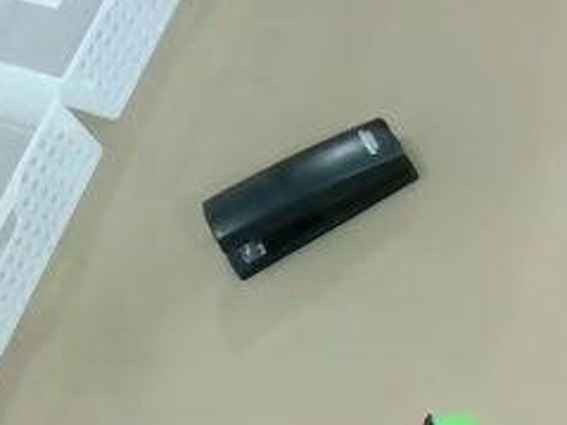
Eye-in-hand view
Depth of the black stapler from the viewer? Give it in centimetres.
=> 45.7
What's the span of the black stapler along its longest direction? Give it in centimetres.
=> 11.1
